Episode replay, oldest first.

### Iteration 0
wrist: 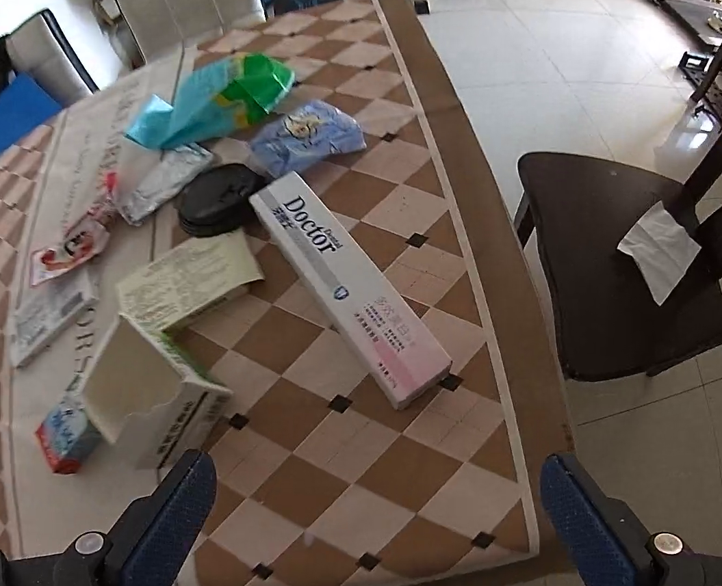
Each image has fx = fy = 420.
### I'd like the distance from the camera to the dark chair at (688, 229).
About 26.2 inches.


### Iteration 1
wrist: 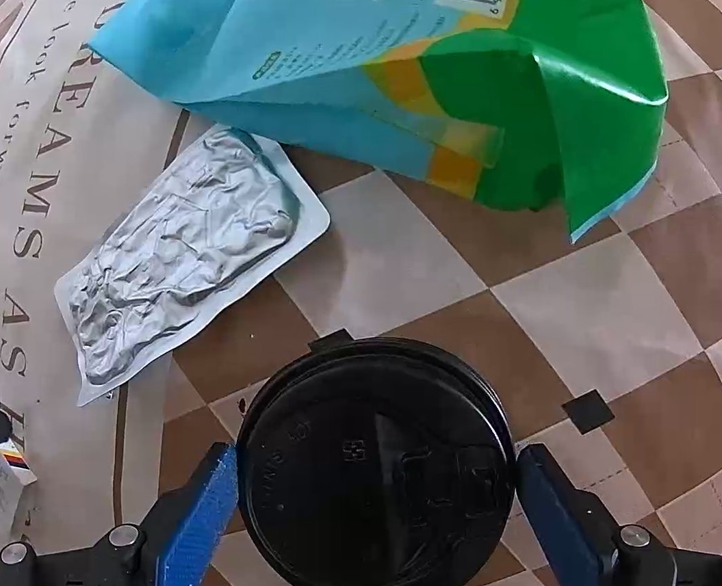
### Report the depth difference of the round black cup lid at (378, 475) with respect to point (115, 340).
About -1.9 inches.


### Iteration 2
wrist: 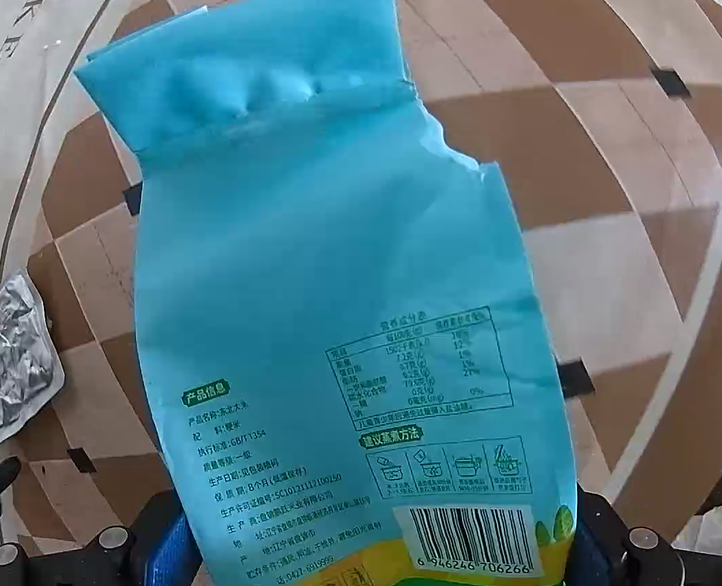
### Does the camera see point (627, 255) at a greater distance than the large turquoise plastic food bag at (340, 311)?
Yes.

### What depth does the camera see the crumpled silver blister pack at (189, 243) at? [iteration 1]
About 5.8 inches.

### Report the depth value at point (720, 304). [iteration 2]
About 5.4 inches.

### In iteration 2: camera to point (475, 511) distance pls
About 3.2 inches.

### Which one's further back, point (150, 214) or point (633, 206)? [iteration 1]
Point (150, 214).

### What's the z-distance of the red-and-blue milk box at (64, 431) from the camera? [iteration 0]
About 11.3 inches.

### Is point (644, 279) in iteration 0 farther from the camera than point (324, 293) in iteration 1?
Yes.

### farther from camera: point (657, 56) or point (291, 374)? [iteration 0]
Point (657, 56).

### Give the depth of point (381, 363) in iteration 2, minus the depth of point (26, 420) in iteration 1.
-3.0 inches.

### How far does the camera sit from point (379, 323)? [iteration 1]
About 5.6 inches.

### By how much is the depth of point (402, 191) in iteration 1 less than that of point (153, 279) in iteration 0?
7.4 inches.

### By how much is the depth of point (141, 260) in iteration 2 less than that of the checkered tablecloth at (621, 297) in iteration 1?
1.5 inches.

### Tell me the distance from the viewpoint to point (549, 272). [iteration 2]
About 5.9 inches.

